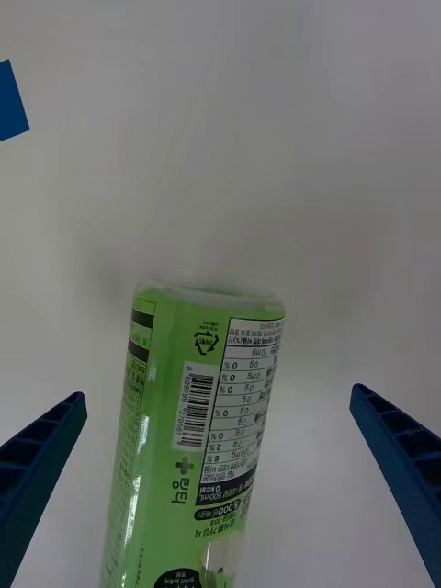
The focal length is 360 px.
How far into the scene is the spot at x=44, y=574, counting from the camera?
22.2 cm
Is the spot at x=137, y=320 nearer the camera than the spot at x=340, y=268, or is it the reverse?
the spot at x=137, y=320
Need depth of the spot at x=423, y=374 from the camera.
17.2 cm
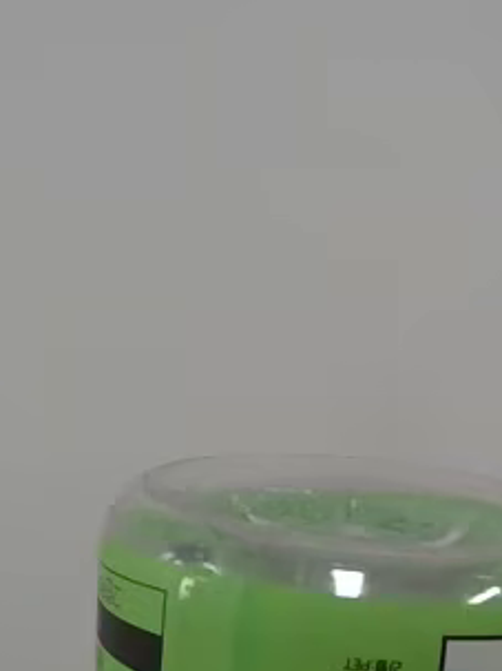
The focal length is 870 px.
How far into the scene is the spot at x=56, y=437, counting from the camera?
28.7 cm
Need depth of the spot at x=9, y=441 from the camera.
29.0 cm
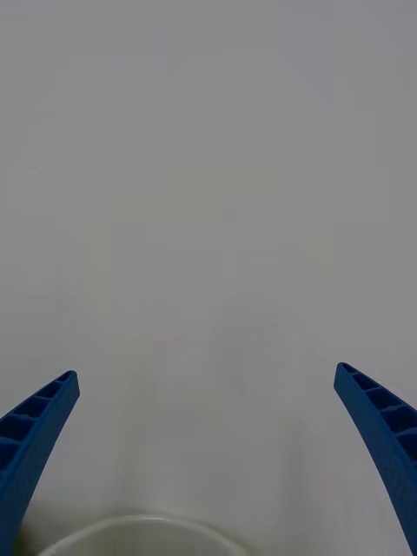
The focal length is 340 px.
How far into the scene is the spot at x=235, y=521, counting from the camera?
25.4 cm
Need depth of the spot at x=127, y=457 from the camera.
25.5 cm
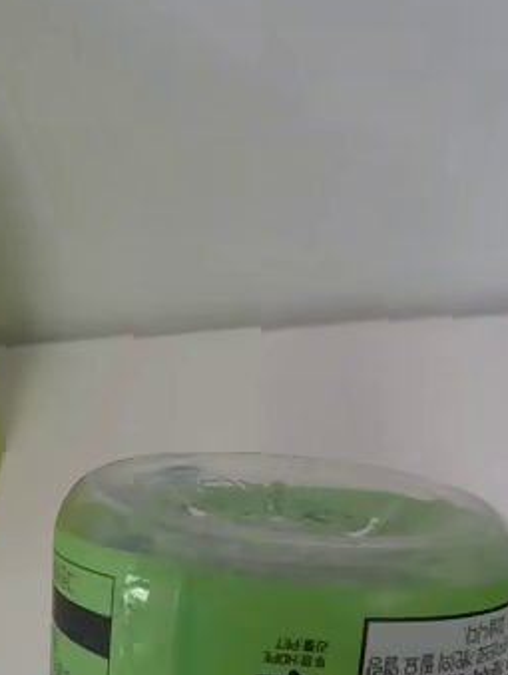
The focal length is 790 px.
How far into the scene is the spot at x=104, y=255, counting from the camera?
39.5 cm
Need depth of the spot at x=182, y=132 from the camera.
34.2 cm
